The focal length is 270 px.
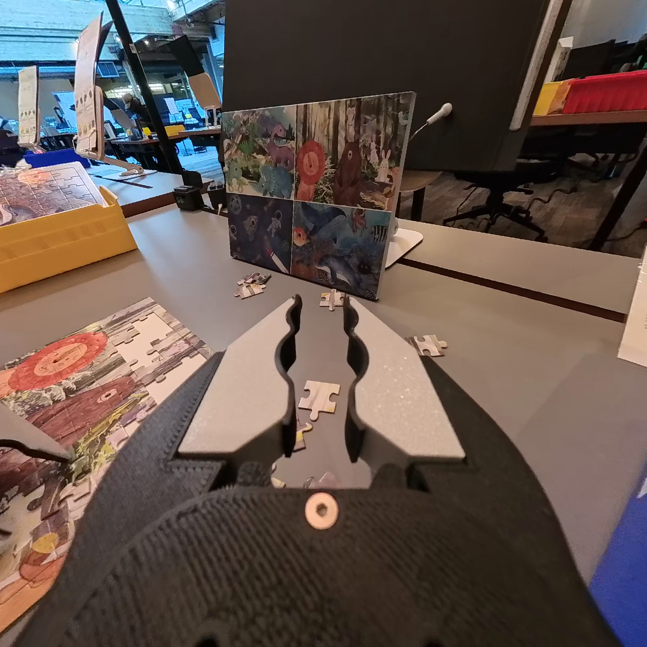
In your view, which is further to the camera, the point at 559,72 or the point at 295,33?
the point at 559,72

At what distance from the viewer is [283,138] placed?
0.37 metres

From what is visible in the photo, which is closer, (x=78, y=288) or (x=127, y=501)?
(x=127, y=501)

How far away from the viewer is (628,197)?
4.236 ft

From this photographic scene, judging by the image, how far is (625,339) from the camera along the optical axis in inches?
10.77

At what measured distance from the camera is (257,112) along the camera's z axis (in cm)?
37.8

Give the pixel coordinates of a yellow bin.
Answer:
[59,234]

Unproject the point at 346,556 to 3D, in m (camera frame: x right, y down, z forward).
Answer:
(0.004, 0.038, 0.044)

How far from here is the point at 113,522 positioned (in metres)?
0.05

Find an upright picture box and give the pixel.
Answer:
(315, 196)

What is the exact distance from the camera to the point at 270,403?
0.07 meters

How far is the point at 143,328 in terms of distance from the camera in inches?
14.50

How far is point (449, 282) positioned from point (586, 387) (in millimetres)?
192

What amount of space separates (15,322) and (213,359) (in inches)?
20.86

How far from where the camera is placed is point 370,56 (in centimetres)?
31.2

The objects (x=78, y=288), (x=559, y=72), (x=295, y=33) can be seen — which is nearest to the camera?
(x=295, y=33)

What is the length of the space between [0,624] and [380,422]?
265 mm

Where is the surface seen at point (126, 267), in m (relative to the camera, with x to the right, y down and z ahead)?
(-0.379, -0.108, 0.522)

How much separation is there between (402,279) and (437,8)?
28.0 cm
